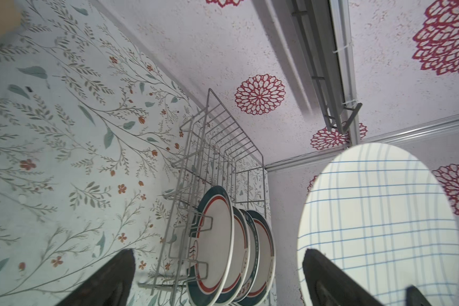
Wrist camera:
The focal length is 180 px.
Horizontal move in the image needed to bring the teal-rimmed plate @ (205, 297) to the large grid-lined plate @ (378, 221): right.
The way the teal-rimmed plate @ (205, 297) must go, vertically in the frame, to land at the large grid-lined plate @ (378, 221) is up.
